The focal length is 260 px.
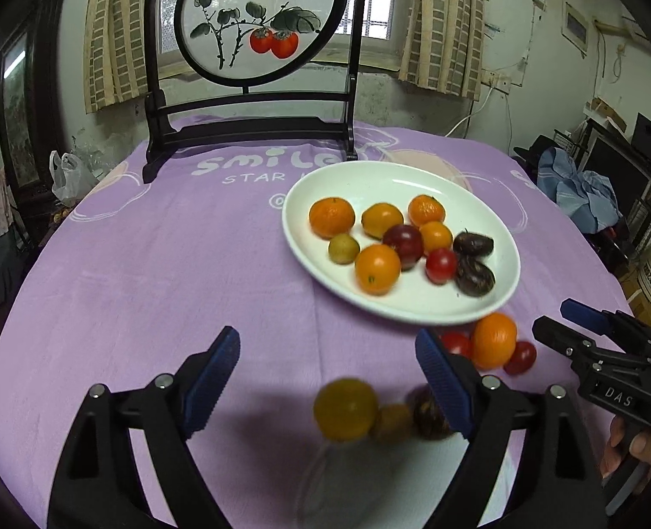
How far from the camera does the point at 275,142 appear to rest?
421mm

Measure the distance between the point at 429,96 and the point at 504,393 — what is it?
3.757ft

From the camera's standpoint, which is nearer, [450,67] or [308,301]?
[308,301]

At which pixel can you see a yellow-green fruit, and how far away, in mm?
[346,408], 126 mm

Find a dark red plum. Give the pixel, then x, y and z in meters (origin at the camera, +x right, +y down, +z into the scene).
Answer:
(403, 243), at (0.066, -0.018, 0.213)

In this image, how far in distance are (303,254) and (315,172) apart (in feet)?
0.465

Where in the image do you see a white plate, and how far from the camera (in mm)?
(462,210), 303 mm

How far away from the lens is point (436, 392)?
87 millimetres

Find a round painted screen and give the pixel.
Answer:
(250,32)

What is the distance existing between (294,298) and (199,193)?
206 millimetres

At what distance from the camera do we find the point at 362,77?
0.811m

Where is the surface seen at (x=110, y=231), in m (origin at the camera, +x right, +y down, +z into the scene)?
(-0.268, -0.039, 0.240)

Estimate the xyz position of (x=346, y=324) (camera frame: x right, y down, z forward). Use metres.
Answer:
(0.016, 0.046, 0.197)

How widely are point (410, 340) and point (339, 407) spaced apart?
0.088 metres

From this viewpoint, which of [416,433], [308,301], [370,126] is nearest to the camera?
[416,433]

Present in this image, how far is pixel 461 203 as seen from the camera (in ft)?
1.000

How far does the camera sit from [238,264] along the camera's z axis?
0.229m

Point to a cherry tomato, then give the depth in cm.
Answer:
(441, 265), 20.9 cm

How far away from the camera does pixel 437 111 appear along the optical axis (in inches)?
35.44

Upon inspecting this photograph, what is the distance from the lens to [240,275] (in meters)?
0.221

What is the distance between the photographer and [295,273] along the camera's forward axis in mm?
227

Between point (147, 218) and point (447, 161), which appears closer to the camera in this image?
point (147, 218)

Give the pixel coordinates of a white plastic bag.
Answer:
(66,176)
